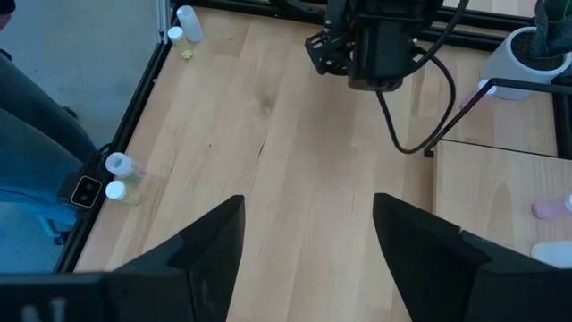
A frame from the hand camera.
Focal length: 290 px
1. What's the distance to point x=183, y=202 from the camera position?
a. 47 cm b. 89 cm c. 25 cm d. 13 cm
a.
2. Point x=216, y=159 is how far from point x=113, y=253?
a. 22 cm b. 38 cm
a.
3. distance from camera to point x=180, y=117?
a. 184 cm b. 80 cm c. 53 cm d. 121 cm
c.
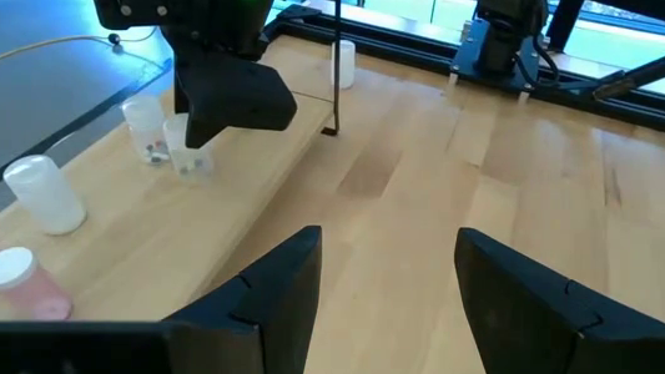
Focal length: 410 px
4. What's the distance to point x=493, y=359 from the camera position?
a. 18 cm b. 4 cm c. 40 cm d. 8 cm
d.
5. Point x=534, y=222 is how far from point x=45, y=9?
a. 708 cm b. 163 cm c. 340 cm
c.
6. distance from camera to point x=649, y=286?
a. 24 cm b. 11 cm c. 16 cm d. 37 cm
d.
